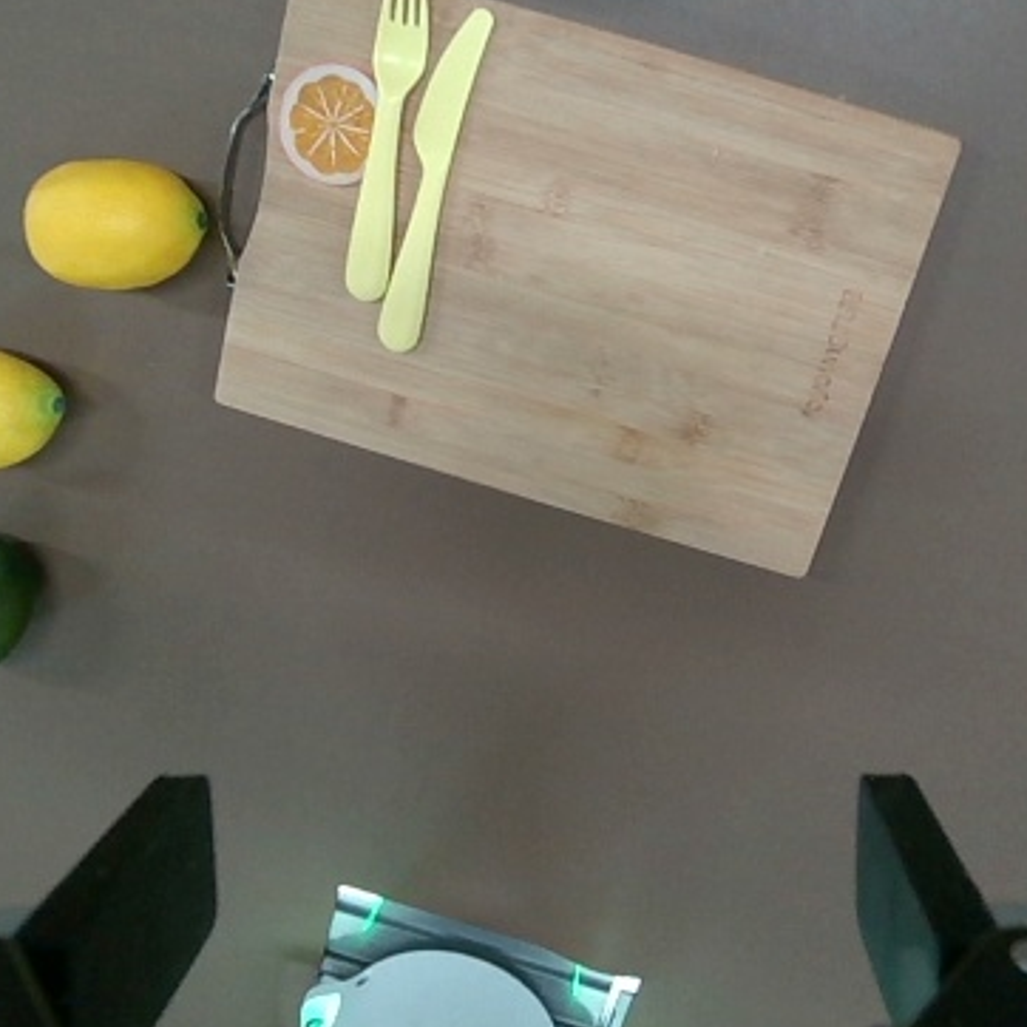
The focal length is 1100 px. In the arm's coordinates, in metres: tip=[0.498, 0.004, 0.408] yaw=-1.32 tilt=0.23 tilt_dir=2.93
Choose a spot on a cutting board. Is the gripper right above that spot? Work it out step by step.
Cutting board: at (685, 242)
Spot straight below the gripper: (668, 273)
Error right in the image ~ 0.008 m
Error up in the image ~ 0.015 m
Image right, in the arm's axes = (cos(yaw), sin(yaw)) = (cos(-1.32), sin(-1.32)) = (0.248, -0.969)
Image up, in the arm's axes = (-sin(yaw), cos(yaw)) = (0.969, 0.248)
Move = error right * image right + error up * image up = 0.008 * (0.248, -0.969) + 0.015 * (0.969, 0.248) = (0.017, -0.004) m
Goal = tip + move = (0.498, 0.004) + (0.017, -0.004) = (0.515, 0.000) m
Distance to move = sqrt(0.017**2 + (-0.004)**2) = 0.017 m
Lined up (within 0.02 m)? 0.017 < 0.02, so yes
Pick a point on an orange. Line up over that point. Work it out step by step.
Orange: at (330, 100)
Spot straight below the gripper: (668, 273)
Error right in the image ~ -0.163 m
Error up in the image ~ 0.087 m
Image right, in the arm's axes = (cos(yaw), sin(yaw)) = (cos(-1.32), sin(-1.32)) = (0.248, -0.969)
Image up, in the arm's axes = (-sin(yaw), cos(yaw)) = (0.969, 0.248)
Move = error right * image right + error up * image up = -0.163 * (0.248, -0.969) + 0.087 * (0.969, 0.248) = (0.044, 0.180) m
Goal = tip + move = (0.498, 0.004) + (0.044, 0.180) = (0.542, 0.184) m
Distance to move = sqrt(0.044**2 + 0.180**2) = 0.185 m
Lined up before the move (within 0.02 m)? 0.185 >= 0.02, so no
